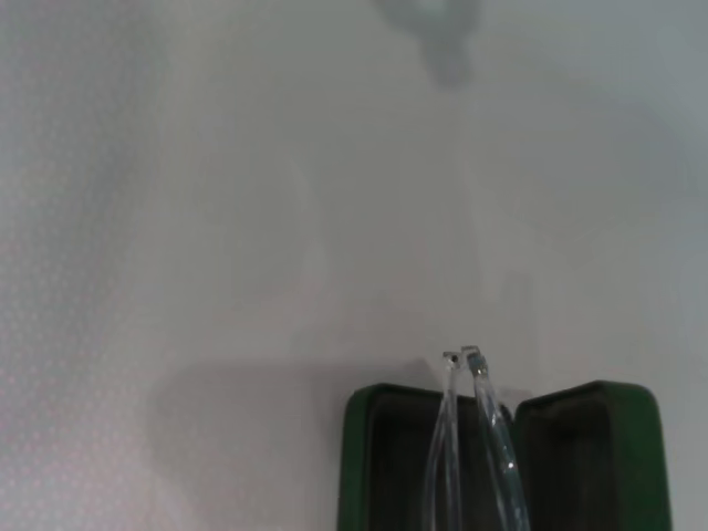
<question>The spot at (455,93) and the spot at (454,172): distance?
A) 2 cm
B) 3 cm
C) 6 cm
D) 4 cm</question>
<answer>D)</answer>
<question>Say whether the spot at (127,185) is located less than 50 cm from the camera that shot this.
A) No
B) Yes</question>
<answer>B)</answer>
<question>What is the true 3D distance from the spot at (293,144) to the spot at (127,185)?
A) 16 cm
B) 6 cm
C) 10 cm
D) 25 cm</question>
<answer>B)</answer>
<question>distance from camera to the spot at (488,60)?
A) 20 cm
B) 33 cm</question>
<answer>B)</answer>
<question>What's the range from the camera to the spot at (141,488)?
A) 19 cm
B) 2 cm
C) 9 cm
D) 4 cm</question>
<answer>A)</answer>
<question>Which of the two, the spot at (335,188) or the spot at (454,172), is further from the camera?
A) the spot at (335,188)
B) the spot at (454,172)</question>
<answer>B)</answer>
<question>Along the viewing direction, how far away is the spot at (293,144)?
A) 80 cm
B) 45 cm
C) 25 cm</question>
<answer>C)</answer>
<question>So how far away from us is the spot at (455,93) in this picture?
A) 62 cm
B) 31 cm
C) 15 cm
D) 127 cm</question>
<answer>B)</answer>
